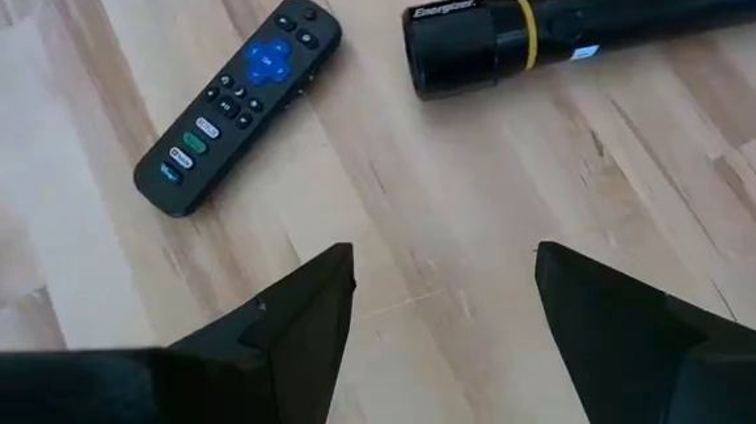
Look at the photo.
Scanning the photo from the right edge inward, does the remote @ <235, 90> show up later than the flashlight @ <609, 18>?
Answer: yes
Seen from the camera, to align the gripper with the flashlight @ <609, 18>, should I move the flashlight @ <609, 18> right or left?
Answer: left
